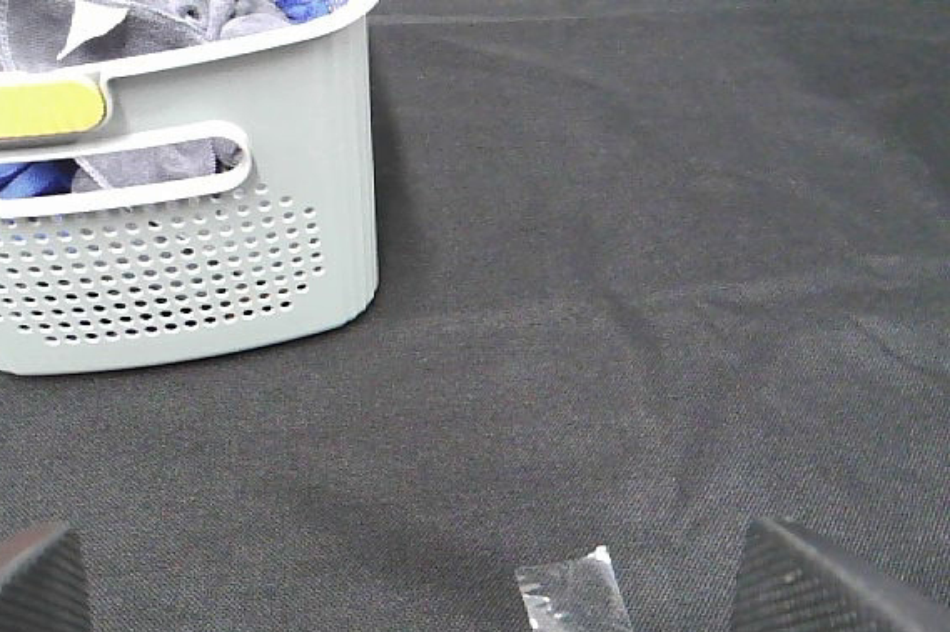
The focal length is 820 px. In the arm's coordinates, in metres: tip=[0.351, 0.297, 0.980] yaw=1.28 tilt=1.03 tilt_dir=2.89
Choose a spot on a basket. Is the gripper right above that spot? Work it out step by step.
Basket: pixel (246, 257)
Where the gripper would land: below the image
Gap right in the image ≈ -0.088 m
Gap up in the image ≈ 0.246 m
Image right, in the arm's axes = (cos(yaw), sin(yaw)) = (cos(1.28), sin(1.28)) = (0.287, 0.958)
Image up, in the arm's axes = (-sin(yaw), cos(yaw)) = (-0.958, 0.287)
Move = gap right · image right + gap up · image up = -0.088 · (0.287, 0.958) + 0.246 · (-0.958, 0.287) = (-0.261, -0.014) m
New position = tip + move = (0.351, 0.297) + (-0.261, -0.014) = (0.090, 0.283) m
Distance to move = √((-0.261)² + (-0.014)²) = 0.261 m
Lined up (within 0.02 m)? 0.261 ≥ 0.02, so no
